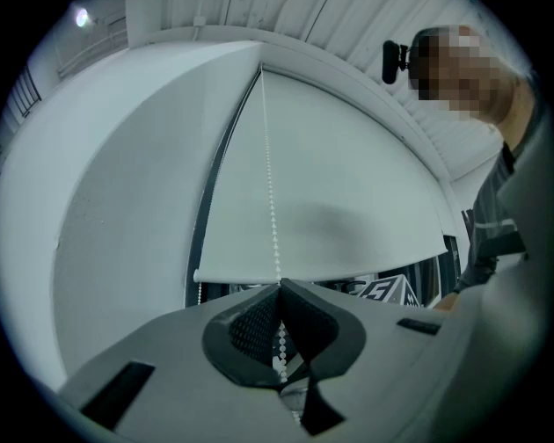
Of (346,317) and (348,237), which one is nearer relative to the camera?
(346,317)

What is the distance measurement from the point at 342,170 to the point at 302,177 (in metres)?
0.182

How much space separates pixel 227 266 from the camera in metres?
0.222

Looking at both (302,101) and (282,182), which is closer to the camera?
(282,182)

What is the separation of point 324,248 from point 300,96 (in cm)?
82.7

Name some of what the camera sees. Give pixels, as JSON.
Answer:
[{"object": "white bead chain", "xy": [271, 199]}]

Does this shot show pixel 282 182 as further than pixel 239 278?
Yes

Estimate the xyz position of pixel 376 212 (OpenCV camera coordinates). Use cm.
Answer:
(35.2, -3.1, 40.2)

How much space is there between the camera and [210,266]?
0.705 ft

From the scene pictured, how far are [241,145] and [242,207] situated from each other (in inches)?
7.54

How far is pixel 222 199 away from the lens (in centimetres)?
26.3

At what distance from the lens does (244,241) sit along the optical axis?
0.245 metres

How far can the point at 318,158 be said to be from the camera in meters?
0.395

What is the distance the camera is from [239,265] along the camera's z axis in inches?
8.97

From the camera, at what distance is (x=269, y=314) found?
8.3 centimetres

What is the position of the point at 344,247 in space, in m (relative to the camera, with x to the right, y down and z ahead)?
(0.169, 0.066, 0.309)

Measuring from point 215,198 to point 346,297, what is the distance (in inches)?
10.71

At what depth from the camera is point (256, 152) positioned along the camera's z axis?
0.330 metres
